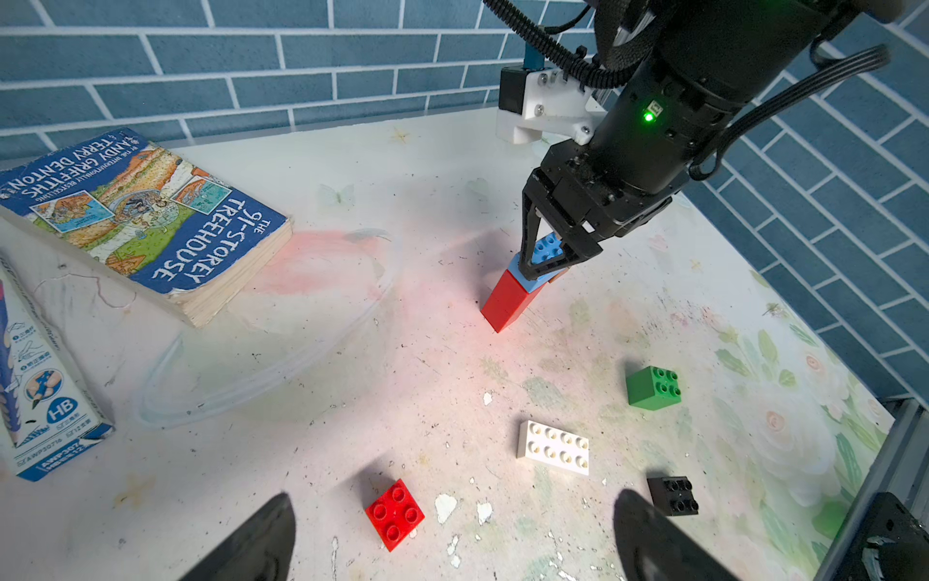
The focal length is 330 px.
Prompt: Would you say the end effector should go up or down, in its camera view, to point directly at the book @ (150, 219)?
Response: Up, toward the book @ (150, 219).

Prompt: Work out how far the book @ (150, 219) is from the camera's viewpoint. (Unit: cm)
Response: Around 29.6 centimeters.

Prompt: To grab the book @ (150, 219), do I steer left or right?
Response: From what I can see, left.

